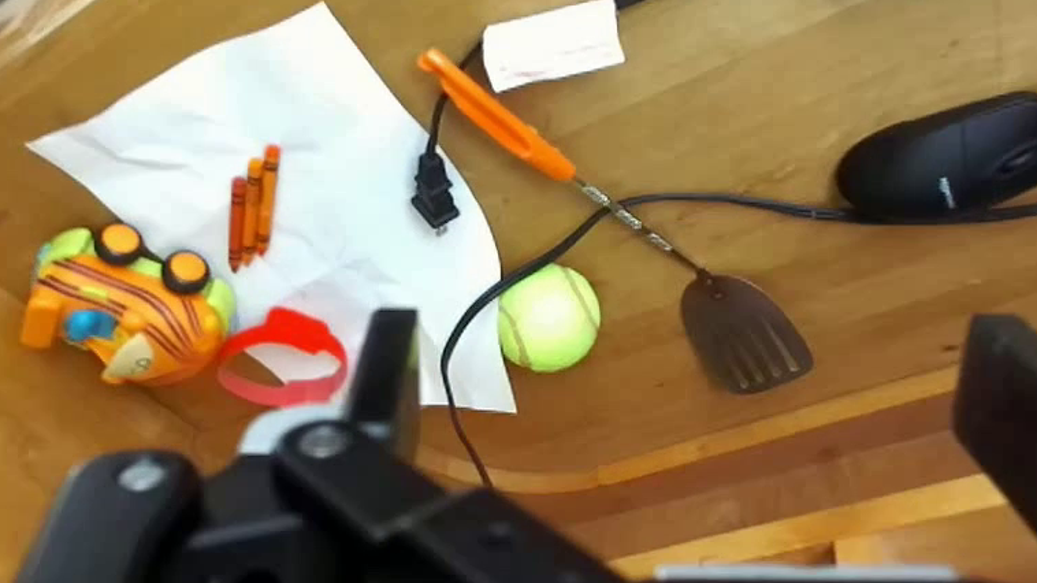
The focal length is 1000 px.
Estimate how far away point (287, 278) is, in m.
0.630
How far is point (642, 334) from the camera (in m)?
0.638
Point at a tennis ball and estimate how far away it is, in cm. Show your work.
Location: (550, 318)
Edges: (549, 264), (549, 372)
Size in pixels = 372 − 264 = 108 px
Physical size ≈ 6.2 cm
Distance = focal length × physical size ÷ size in pixels = 1000 × 6.2 ÷ 108 = 57.4 cm
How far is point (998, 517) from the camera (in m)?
0.460
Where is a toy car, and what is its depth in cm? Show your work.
Location: (132, 308)
Edges: (34, 270), (220, 346)
Size in pixels = √((220 − 34)² + (346 − 270)²) = 201 px
Physical size ≈ 11.8 cm
Distance = focal length × physical size ÷ size in pixels = 1000 × 11.8 ÷ 201 = 58.7 cm
